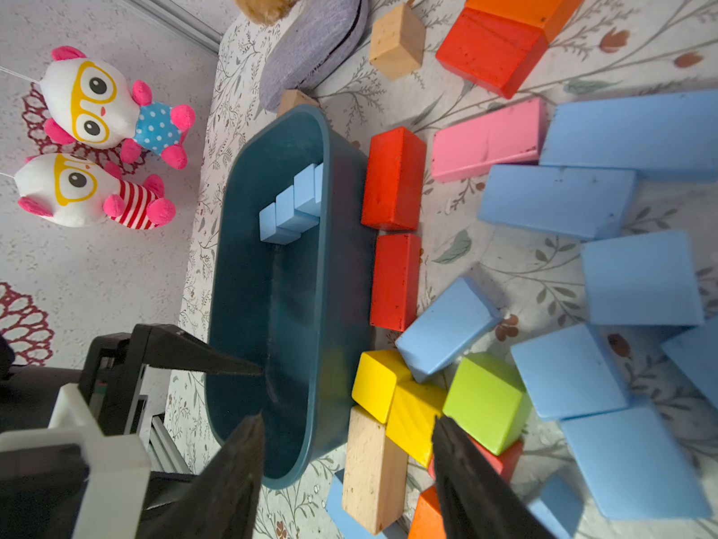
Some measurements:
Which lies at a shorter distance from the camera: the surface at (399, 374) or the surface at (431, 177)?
the surface at (399, 374)
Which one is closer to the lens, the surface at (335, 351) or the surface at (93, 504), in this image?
the surface at (93, 504)
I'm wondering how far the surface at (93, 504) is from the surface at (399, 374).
~5.5 inches
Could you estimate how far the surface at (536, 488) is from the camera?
~5.8 inches
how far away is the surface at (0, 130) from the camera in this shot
~16.9 inches
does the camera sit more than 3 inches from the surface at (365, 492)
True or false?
true
